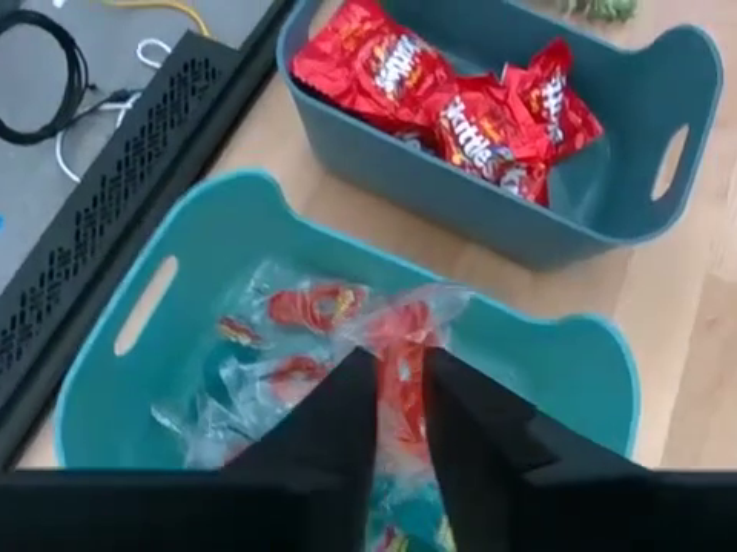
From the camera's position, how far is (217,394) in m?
0.240

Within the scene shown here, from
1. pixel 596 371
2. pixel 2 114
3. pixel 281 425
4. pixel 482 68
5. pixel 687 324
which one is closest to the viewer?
pixel 281 425

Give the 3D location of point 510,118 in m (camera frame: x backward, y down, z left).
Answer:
(-0.267, -0.084, -0.076)

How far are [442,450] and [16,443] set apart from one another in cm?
23.4

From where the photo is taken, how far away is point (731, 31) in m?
0.361

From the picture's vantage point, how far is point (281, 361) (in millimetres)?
249

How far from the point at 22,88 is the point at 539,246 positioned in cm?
143.6

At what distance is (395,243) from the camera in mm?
293

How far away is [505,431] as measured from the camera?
67mm

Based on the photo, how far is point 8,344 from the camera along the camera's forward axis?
1.718 ft

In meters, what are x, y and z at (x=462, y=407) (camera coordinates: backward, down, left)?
(-0.079, 0.021, -0.015)

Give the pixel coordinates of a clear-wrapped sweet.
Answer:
[403, 341]

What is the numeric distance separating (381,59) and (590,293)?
0.178 m

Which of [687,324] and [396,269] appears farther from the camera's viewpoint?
[687,324]

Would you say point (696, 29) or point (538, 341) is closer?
point (538, 341)

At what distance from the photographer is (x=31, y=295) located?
541 millimetres

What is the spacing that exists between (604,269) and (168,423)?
255 mm

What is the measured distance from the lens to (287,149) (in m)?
0.306
